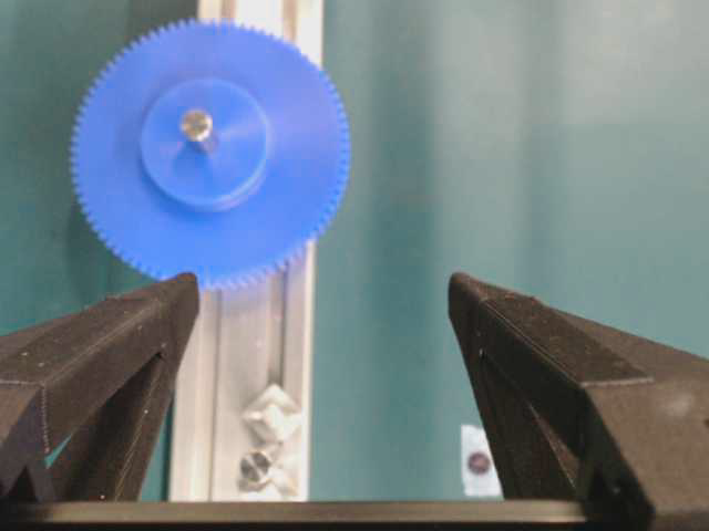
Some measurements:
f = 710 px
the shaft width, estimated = 0.5 in
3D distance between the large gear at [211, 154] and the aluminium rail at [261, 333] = 3.4 in
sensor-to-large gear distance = 11.7 in
